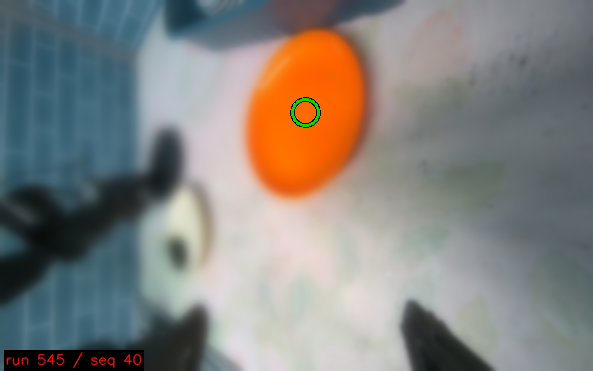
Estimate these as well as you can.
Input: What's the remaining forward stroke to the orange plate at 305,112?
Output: The orange plate at 305,112 is 16.7 cm ahead.
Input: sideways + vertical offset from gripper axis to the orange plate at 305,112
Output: You'd go 0.7 cm to the right and 6.1 cm up.
